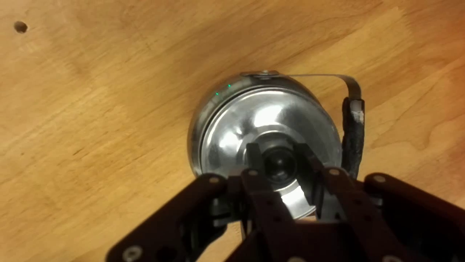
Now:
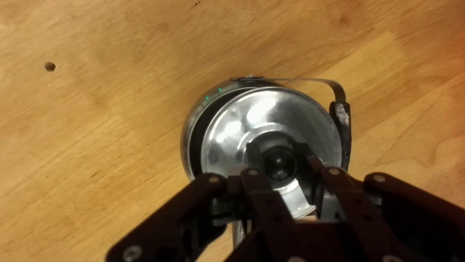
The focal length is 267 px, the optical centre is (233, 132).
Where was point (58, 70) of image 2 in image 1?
[31, 31]
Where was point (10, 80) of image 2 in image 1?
out of view
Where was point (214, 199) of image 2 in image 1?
on the gripper
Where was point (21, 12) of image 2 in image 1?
out of view
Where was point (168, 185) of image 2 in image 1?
[159, 164]
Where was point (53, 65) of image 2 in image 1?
[24, 26]
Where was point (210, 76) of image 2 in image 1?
[207, 47]
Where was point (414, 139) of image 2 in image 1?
[411, 121]
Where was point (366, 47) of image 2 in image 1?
[373, 23]
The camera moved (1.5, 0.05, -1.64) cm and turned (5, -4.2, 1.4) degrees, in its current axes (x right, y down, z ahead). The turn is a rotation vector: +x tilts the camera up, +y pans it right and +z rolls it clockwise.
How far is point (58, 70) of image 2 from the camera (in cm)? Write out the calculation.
In image 1: (31, 31)
Lens distortion: small
Corrected for the turn = (31, 31) rotated by (-5, 4.2, -1.4) degrees = (63, 65)
Shift in x = 63 - 58 = 5 px, too small to triangulate
Estimated depth ≈ 25.4 cm
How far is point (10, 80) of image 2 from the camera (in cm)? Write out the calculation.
In image 1: out of view, so can't triangulate
Estimated depth ≈ 25.3 cm
